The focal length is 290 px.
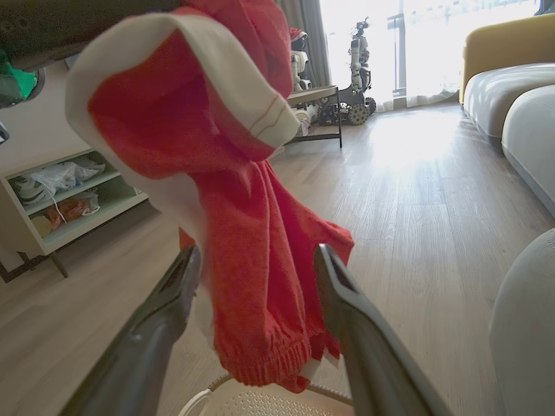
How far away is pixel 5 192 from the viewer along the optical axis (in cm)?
102.2

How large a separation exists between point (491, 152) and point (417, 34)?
225.2 centimetres

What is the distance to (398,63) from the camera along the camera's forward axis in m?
3.30

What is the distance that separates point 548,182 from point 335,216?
0.67 m

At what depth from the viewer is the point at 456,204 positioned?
3.772 ft

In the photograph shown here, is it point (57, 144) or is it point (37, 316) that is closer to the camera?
point (37, 316)

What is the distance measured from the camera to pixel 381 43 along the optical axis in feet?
10.82

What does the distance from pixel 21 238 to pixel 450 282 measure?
157.5 cm

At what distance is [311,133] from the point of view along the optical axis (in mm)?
2934

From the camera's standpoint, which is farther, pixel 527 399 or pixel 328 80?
pixel 328 80

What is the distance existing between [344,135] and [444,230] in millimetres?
1717

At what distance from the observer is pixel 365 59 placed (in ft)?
9.61

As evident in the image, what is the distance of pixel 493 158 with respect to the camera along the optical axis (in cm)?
149.5

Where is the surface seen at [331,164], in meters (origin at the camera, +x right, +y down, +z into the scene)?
(0.347, -0.284, 1.902)

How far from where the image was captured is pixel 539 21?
1.95m

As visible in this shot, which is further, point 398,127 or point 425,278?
point 398,127

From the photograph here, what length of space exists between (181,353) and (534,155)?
4.163ft

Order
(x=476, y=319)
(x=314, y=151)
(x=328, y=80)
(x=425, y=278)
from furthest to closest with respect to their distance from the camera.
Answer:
(x=328, y=80), (x=314, y=151), (x=425, y=278), (x=476, y=319)

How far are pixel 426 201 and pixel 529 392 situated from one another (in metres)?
0.95

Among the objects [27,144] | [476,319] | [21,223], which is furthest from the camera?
[27,144]

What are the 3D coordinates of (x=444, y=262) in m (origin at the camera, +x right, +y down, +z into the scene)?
(0.479, 0.158, 0.866)

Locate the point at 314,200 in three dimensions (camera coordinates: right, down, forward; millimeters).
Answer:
(179, -35, 1423)

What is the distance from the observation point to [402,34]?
3194 millimetres
